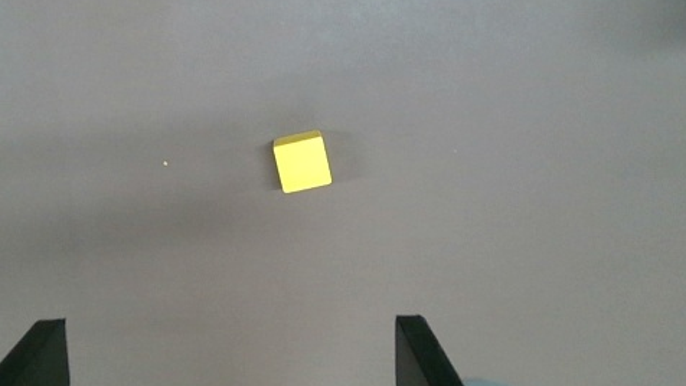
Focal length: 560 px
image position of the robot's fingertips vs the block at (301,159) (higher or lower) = lower
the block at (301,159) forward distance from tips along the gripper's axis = 39.4 centimetres
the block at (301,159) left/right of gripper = right
